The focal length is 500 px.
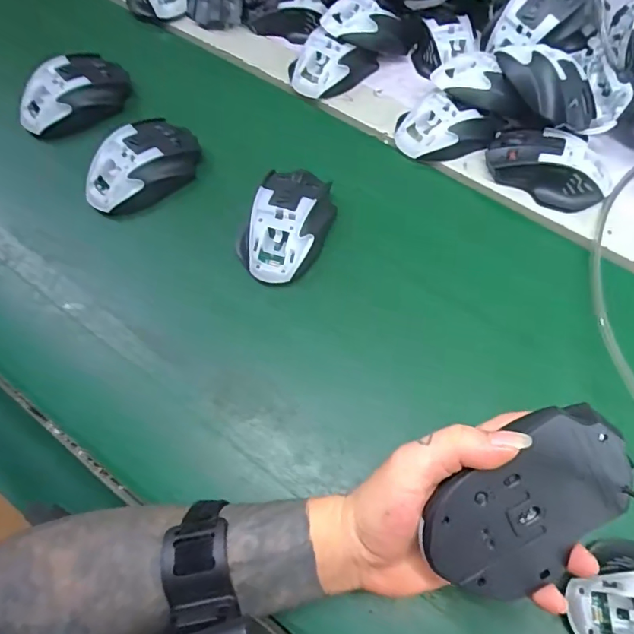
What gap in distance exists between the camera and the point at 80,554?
0.28 m

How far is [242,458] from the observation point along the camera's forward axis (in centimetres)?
38.1

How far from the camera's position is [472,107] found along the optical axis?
49.6 cm

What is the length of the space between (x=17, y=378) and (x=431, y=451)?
37.8 cm

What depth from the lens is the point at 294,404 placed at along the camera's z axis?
1.305ft

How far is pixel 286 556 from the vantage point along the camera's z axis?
0.28 metres

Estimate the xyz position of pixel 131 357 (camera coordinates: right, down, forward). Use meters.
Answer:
(-0.160, 0.035, 0.431)

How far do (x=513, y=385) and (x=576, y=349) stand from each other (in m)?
0.06

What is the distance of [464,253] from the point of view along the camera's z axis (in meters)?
0.45

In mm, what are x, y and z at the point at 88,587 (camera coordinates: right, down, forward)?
(-124, 147, 271)

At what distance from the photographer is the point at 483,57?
499 millimetres

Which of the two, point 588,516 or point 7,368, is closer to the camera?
point 588,516

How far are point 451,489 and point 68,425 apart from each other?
32.7 centimetres

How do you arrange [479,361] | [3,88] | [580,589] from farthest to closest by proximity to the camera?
1. [3,88]
2. [479,361]
3. [580,589]

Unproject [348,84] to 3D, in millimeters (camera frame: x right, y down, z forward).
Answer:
(35, -255, 547)

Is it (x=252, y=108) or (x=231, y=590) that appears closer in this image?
(x=231, y=590)

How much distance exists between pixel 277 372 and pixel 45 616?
0.22 m

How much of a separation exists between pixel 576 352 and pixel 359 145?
0.952 ft

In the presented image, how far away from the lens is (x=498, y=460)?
0.24 meters

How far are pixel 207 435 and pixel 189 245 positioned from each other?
184 mm

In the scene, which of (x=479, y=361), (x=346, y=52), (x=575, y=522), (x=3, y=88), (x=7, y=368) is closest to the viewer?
(x=575, y=522)

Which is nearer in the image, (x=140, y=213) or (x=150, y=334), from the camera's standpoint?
(x=150, y=334)

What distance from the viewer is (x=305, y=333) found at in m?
0.43
